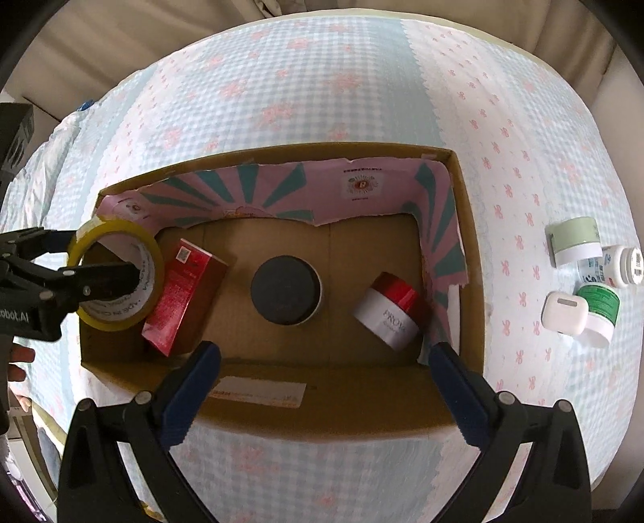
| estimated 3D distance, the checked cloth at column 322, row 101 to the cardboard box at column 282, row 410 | 31.7 centimetres |
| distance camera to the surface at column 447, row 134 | 22.4 centimetres |
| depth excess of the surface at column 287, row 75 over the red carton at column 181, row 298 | 8.2 centimetres |
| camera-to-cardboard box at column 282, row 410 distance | 12.9 centimetres |
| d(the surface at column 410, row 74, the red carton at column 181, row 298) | 39.2 centimetres |
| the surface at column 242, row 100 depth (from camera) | 26.5 centimetres |
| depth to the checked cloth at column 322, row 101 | 24.9 centimetres |
